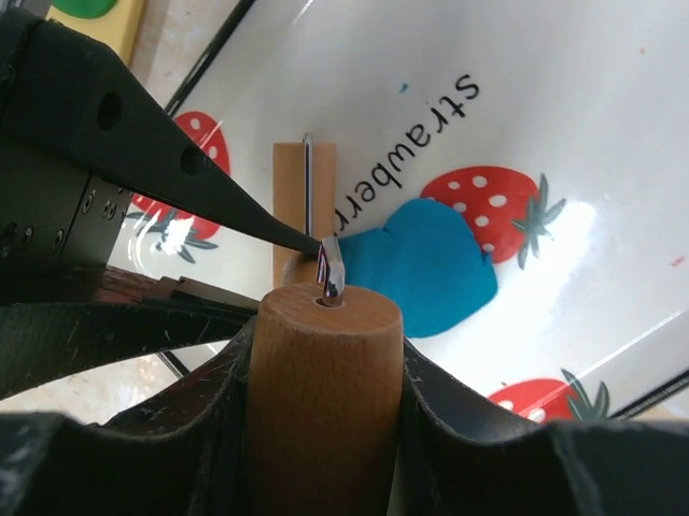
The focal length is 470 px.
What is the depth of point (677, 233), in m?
0.20
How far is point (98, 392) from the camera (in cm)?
33.0
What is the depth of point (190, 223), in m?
0.27
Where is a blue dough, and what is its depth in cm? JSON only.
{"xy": [417, 258], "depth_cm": 23.5}
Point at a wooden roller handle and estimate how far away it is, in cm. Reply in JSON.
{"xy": [324, 381], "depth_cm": 8.0}
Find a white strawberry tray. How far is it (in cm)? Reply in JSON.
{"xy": [619, 99], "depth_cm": 19.6}
